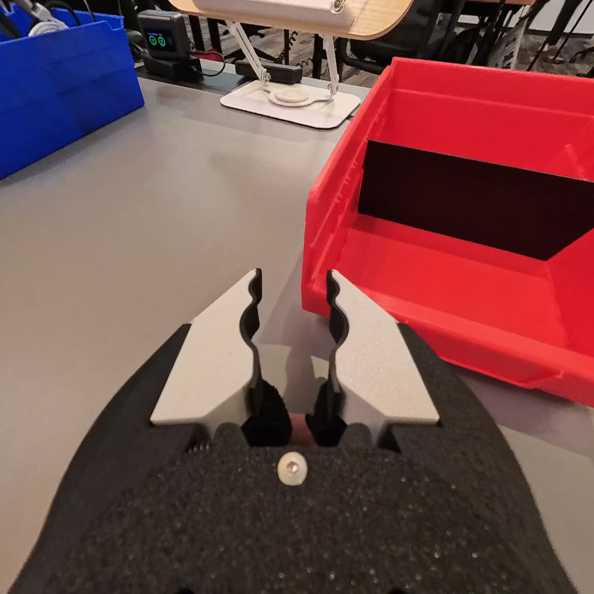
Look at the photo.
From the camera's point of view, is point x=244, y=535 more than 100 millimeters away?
Nope.
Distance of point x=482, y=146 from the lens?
291 millimeters.
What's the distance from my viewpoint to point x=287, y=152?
354 millimeters.
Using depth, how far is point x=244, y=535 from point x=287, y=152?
397 millimeters.
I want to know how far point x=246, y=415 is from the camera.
76 millimeters.
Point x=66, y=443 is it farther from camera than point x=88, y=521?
Yep.
